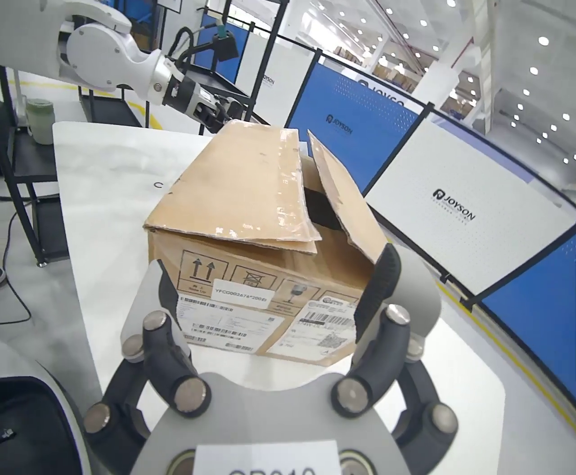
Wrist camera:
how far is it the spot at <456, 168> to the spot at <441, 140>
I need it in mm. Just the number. 288
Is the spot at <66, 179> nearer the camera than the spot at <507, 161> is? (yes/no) Yes
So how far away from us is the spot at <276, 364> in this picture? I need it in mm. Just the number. 285
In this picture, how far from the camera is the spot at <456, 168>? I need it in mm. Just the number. 1835
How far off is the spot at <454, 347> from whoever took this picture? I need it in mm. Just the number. 435
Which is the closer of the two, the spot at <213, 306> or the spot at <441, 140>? spot at <213, 306>
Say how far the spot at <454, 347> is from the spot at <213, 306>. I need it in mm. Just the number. 507
